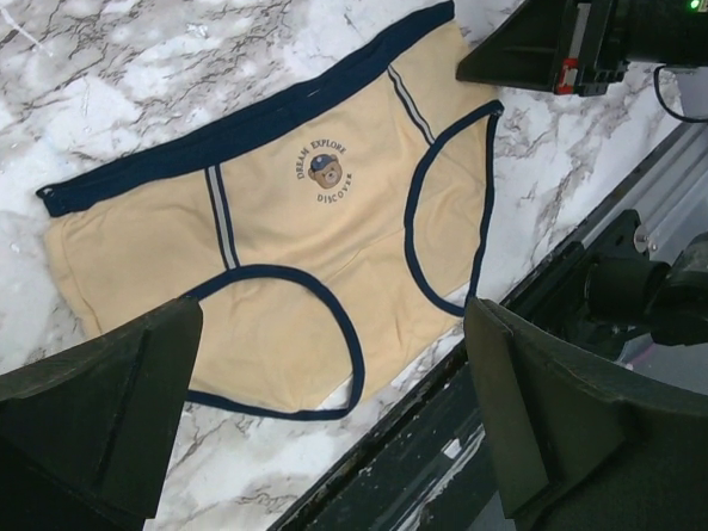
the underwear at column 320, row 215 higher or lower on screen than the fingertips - Higher.
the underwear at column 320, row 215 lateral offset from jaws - Left: 14 mm.
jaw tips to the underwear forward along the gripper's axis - 129 mm.
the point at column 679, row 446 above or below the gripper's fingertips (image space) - Below.
